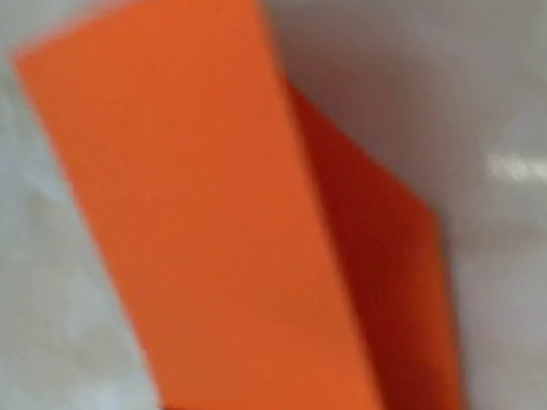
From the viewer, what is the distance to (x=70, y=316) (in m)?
0.236

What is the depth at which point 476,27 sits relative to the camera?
0.512 ft

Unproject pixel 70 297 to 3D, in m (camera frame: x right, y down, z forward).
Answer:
(-0.061, 0.028, 0.236)

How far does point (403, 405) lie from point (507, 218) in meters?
0.046

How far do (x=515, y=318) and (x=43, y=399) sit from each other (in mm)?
157

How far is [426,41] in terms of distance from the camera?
163mm

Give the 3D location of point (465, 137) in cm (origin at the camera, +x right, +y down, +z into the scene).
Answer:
(4.1, -1.4, 15.9)

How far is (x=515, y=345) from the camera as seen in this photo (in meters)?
0.155

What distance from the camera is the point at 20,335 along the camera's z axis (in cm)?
25.1

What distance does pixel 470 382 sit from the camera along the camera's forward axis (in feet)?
0.530

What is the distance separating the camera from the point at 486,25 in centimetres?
15.5

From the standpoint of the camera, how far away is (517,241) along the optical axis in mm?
154

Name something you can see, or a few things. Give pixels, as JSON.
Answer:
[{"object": "paper", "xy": [214, 224]}]

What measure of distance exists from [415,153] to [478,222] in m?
0.021
